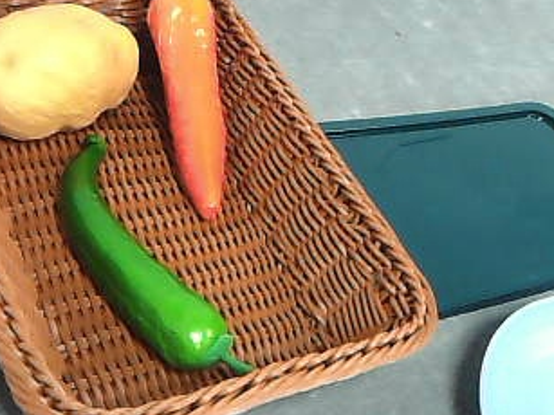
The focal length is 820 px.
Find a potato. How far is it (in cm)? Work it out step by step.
Location: (51, 71)
Edge pixels: (35, 8), (66, 130)
Apparent size = sqrt((66 - 35)**2 + (130 - 8)**2) = 126 px
True size ~ 6.5 cm
Distance from the camera = focal length * true size / apparent size = 820 * 6.5 / 126 = 42.3 cm
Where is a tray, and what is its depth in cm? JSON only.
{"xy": [484, 201], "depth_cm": 56.6}
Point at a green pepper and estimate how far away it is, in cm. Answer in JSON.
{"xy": [136, 267], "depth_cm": 38.2}
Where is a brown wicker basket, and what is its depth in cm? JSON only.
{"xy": [370, 242], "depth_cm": 42.0}
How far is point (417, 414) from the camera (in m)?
0.44
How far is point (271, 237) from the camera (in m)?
0.46
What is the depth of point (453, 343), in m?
0.48
